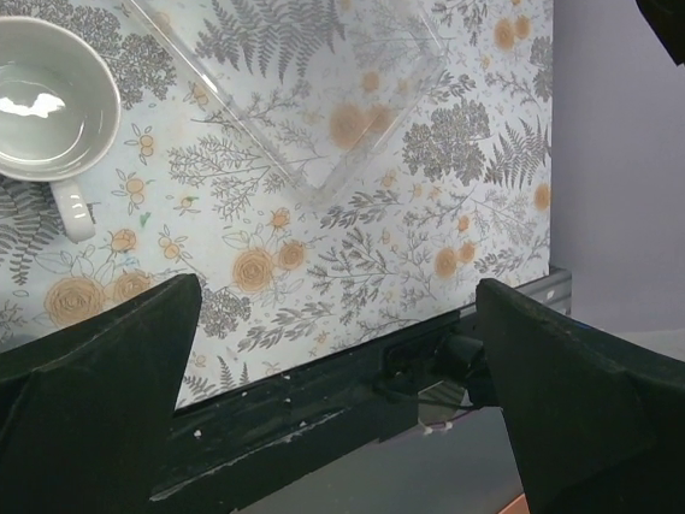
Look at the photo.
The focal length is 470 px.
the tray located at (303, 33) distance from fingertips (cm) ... 35.6
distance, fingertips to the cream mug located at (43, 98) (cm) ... 29.0
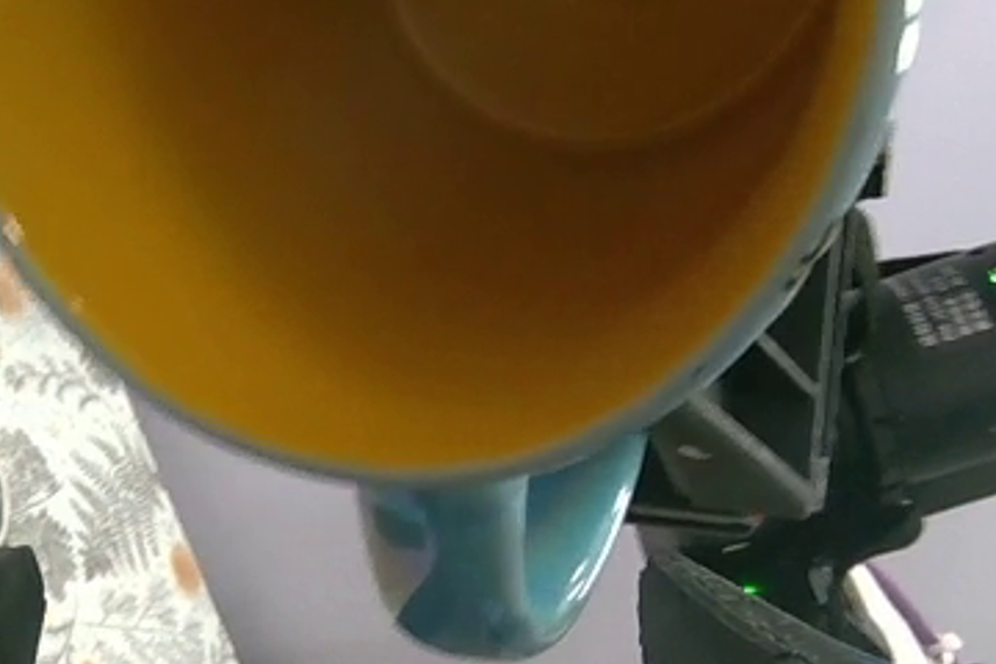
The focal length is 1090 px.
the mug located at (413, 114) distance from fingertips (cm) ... 6.4
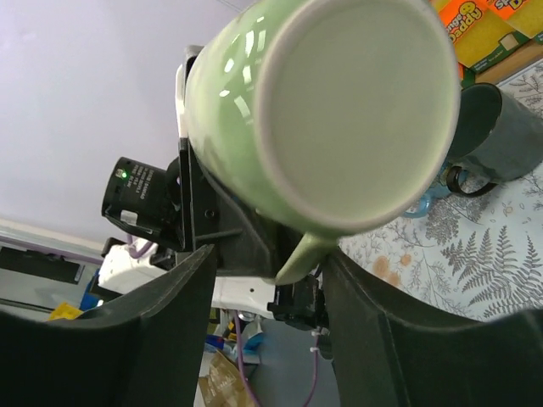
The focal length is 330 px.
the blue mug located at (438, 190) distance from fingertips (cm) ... 38.2
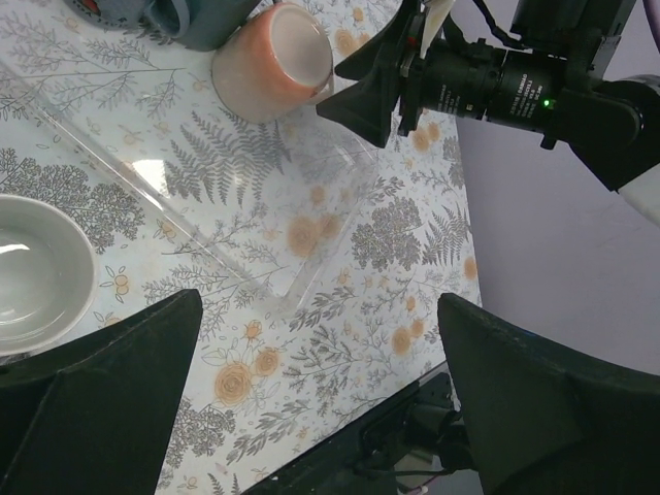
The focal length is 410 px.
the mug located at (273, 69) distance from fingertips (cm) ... 26.1
